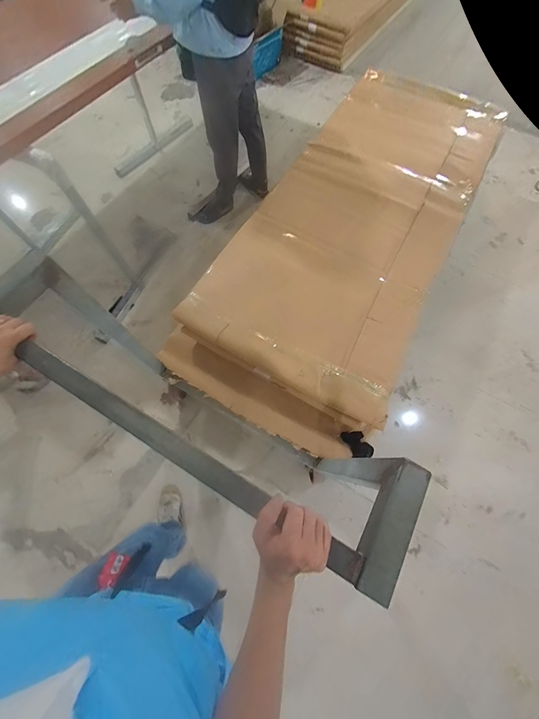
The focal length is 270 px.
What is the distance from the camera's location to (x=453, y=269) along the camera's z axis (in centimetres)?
189.8

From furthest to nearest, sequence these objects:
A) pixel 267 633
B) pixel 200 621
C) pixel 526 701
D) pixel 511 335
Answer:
pixel 511 335
pixel 526 701
pixel 200 621
pixel 267 633

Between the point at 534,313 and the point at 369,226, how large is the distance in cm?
136.0

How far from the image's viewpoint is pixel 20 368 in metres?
1.39

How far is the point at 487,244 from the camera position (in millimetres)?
2016

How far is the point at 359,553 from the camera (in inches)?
16.57

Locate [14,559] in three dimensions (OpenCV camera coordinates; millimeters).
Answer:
(-1131, 884, 1211)

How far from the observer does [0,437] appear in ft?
4.68

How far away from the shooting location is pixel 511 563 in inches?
50.07

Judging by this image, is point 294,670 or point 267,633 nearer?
point 267,633

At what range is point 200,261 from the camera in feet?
6.00

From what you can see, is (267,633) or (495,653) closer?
(267,633)

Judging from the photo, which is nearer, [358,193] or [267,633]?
[267,633]

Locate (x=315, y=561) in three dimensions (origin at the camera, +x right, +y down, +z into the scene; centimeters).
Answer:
(6.3, 27.6, 37.3)

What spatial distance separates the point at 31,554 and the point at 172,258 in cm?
174.7

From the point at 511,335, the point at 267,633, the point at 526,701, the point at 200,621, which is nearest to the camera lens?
the point at 267,633

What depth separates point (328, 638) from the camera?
1.29 m

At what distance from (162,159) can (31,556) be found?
269.7cm

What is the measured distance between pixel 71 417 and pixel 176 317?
86.2cm

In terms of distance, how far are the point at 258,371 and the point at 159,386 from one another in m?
0.67

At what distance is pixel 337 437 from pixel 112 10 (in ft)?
6.51

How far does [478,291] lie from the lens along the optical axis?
1810 mm

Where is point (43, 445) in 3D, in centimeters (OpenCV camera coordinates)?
(-118.0, 44.6, 142.4)
